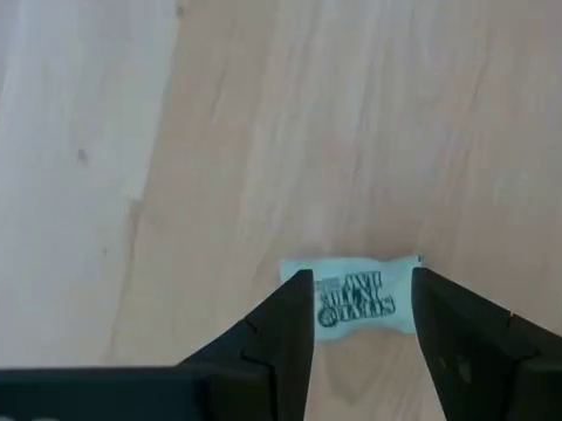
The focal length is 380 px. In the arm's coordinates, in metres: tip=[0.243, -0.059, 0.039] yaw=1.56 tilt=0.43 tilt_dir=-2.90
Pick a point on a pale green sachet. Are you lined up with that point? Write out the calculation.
Pale green sachet: pixel (362, 285)
Going straight down, the gripper lands at: (363, 267)
Gap right in the image ≈ -0.001 m
Gap up in the image ≈ -0.007 m
Image right, in the arm's axes = (cos(yaw), sin(yaw)) = (cos(1.56), sin(1.56)) = (0.011, 1.000)
Image up, in the arm's axes = (-sin(yaw), cos(yaw)) = (-1.000, 0.011)
Move = gap right × image right + gap up × image up = -0.001 × (0.011, 1.000) + (-0.007) × (-1.000, 0.011) = (0.007, -0.001) m
Goal = tip + move = (0.243, -0.059) + (0.007, -0.001) = (0.250, -0.060) m
Distance to move = √(0.007² + (-0.001)²) = 0.007 m
Lined up (within 0.02 m)? 0.007 < 0.02, so yes
